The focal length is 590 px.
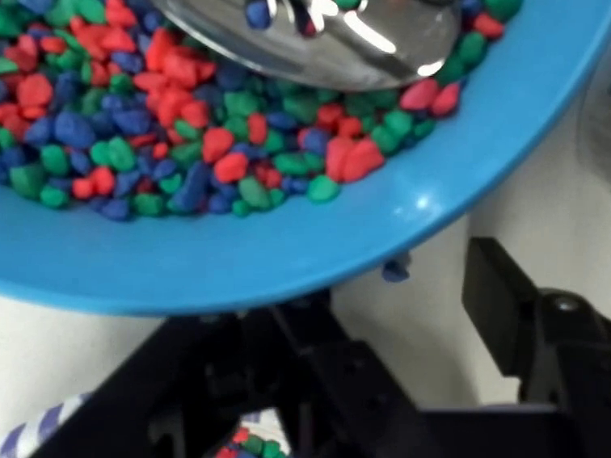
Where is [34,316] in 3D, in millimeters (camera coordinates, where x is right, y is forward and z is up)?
(-76, 165, -25)

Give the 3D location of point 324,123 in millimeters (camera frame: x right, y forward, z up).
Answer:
(4, 128, 23)

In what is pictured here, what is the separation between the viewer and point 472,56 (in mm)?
123

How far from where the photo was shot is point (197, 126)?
0.412 feet

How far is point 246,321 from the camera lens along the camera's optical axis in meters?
0.129

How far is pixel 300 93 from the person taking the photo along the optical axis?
12.9 cm

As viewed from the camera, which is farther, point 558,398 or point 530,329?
point 530,329

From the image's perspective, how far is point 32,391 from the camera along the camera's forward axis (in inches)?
6.65

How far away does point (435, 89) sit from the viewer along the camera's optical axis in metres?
0.122

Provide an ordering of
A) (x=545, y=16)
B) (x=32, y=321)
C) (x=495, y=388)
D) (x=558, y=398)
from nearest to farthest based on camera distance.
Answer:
(x=558, y=398), (x=545, y=16), (x=32, y=321), (x=495, y=388)

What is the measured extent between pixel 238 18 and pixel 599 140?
0.360ft

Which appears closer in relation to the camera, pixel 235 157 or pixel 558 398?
pixel 558 398

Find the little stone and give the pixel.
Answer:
(395, 267)

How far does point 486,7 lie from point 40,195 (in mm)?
99

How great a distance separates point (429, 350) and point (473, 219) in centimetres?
4.2

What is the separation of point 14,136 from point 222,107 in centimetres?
4.3

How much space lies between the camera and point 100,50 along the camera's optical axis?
129mm

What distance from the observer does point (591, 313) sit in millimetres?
128

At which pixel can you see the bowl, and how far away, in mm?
[131,255], 113 mm
